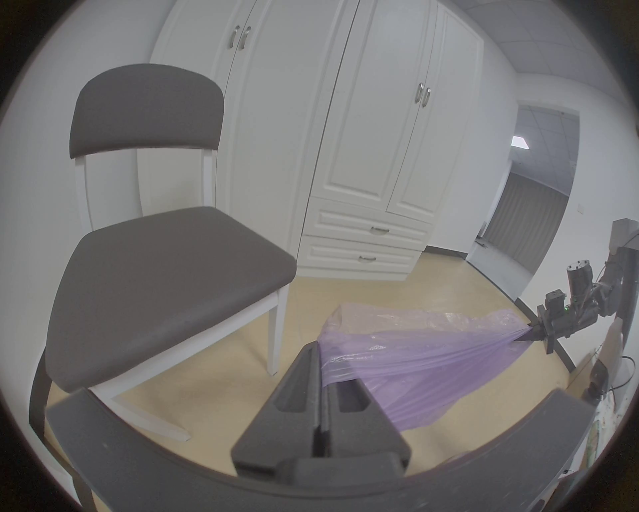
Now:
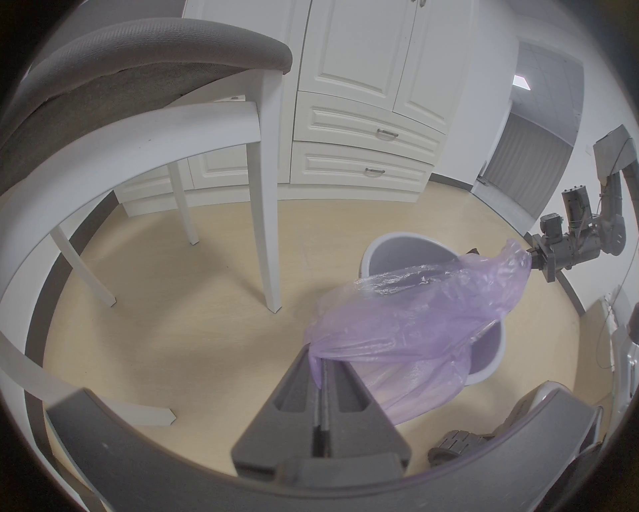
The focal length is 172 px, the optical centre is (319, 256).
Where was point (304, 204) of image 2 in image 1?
[305, 282]
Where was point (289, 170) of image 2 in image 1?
[296, 255]
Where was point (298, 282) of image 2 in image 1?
[292, 354]
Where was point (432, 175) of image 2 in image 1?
[426, 248]
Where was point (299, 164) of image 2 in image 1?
[305, 251]
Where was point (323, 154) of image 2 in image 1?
[325, 245]
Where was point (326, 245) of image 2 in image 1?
[318, 325]
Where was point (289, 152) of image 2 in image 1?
[298, 242]
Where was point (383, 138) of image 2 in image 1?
[376, 233]
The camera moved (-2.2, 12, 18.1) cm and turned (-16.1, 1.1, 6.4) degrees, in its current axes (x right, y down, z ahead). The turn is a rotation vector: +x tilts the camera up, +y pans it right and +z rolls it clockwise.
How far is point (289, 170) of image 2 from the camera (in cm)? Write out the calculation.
In image 1: (296, 255)
Lens distortion: too large to triangulate
Depth by eye ≈ 65.5 cm
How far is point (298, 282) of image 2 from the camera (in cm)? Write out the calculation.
In image 1: (292, 354)
Lens distortion: too large to triangulate
Depth by eye ≈ 45.4 cm
